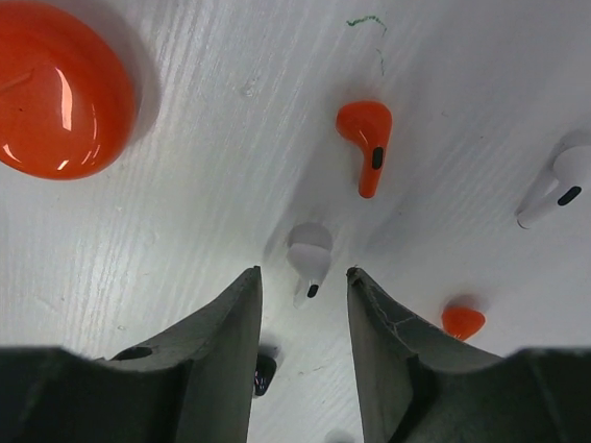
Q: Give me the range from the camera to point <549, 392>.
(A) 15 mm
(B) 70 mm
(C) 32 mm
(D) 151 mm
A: C
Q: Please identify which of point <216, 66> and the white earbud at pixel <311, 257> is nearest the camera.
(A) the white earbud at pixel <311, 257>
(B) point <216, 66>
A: B
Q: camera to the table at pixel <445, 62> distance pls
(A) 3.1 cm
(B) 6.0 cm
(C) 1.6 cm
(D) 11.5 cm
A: D
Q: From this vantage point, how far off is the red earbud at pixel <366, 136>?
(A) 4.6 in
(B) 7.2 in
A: A
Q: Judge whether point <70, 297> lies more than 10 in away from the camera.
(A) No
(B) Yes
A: A
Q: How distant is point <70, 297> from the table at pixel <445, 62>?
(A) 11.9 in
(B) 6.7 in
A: B
